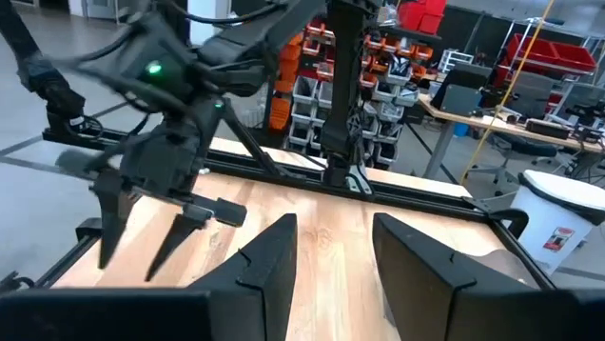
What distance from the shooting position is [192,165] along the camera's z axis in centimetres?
27.9

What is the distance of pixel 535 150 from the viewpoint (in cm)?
271.3

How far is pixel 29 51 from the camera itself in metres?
0.555

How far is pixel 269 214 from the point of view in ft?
1.898

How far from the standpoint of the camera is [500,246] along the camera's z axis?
24.63 inches

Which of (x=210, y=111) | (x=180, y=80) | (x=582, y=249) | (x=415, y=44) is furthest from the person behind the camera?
(x=582, y=249)

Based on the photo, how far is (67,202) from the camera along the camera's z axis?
175.7 centimetres

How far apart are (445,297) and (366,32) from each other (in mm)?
512

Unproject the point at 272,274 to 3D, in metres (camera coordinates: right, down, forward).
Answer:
(-0.006, 0.022, 0.065)

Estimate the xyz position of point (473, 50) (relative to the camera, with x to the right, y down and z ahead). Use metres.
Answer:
(2.323, -1.636, 4.154)

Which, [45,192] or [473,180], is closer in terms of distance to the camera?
[45,192]

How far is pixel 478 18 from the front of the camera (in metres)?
3.989

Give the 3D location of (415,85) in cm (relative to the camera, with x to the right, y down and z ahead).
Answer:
(79.7, -60.1, 217.1)

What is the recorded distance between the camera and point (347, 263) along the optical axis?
50.1cm

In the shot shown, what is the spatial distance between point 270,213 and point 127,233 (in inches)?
9.30

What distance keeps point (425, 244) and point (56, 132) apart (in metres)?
0.803

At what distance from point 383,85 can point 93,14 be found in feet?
20.406

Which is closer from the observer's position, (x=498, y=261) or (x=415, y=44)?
(x=498, y=261)

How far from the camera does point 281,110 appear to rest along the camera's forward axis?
2.657 metres

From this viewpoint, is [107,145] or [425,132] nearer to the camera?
[107,145]

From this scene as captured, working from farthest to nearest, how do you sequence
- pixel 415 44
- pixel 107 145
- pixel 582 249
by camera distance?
pixel 582 249
pixel 415 44
pixel 107 145

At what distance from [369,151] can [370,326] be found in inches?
80.40

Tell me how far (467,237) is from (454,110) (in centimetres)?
174.0
